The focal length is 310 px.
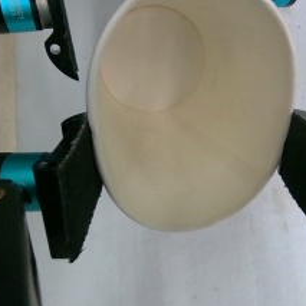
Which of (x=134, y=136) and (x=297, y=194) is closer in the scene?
(x=297, y=194)

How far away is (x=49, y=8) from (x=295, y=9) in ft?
0.732

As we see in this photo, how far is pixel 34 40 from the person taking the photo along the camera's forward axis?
0.216m

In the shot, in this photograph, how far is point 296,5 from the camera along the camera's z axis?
253mm

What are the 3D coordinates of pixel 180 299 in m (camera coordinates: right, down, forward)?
(0.016, 0.086, 0.184)

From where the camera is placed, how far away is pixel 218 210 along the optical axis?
0.349 ft

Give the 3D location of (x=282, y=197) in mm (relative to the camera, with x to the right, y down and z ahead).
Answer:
(88, 30, 207)

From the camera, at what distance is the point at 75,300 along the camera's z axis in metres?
0.178

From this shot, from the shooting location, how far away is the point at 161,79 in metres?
0.153

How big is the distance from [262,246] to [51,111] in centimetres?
16.1

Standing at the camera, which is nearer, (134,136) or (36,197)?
(36,197)

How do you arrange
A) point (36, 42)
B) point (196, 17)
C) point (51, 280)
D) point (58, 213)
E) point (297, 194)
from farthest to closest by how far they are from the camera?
point (36, 42)
point (51, 280)
point (196, 17)
point (297, 194)
point (58, 213)

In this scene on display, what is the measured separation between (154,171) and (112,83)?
54mm

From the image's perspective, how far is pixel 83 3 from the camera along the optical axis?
9.01 inches

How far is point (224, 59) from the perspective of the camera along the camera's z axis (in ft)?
0.415

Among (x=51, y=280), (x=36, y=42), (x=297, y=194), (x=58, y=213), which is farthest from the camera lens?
(x=36, y=42)

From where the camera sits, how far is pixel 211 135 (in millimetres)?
135

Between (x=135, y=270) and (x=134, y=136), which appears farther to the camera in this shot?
(x=135, y=270)

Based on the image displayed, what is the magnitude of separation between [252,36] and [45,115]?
0.146 metres

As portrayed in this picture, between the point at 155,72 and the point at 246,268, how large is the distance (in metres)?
0.131

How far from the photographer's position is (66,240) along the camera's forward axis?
77 mm

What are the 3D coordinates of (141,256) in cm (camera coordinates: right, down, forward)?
(-0.7, 6.2, 18.8)
